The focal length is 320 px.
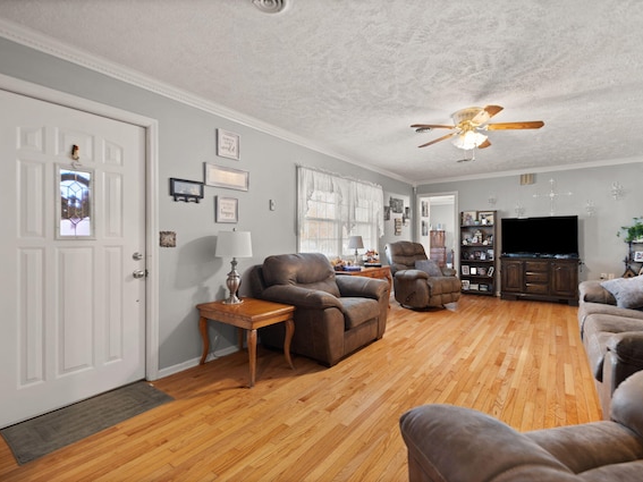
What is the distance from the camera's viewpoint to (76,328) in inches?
93.7

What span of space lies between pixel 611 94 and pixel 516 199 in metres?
3.54

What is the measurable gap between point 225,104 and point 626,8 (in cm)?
301

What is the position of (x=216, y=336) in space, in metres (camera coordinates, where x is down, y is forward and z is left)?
(0.93, 3.21, 1.03)

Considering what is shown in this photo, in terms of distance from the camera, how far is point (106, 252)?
252cm

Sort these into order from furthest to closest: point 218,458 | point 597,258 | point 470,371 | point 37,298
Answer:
point 597,258 > point 470,371 > point 37,298 > point 218,458

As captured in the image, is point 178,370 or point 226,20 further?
point 178,370

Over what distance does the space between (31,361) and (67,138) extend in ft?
4.95

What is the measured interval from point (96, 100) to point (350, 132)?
2.53 meters

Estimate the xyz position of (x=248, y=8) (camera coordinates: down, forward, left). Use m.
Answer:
(-1.33, 1.86, 0.41)

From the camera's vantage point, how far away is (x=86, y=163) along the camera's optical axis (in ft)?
7.92

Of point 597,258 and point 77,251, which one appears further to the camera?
point 597,258

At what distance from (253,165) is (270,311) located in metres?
1.71

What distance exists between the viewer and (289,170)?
4.08m

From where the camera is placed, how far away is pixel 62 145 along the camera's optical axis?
7.56 ft

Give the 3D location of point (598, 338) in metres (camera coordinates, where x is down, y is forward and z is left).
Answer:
(0.66, 2.13, -1.88)

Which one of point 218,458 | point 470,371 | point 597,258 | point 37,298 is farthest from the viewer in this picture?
point 597,258

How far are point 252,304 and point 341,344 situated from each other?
0.91 metres

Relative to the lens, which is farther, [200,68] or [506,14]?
[200,68]

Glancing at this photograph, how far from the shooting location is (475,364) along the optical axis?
295 cm

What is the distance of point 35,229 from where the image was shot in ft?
7.23

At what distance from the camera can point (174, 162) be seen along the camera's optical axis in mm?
2902

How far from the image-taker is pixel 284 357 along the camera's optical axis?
3226mm
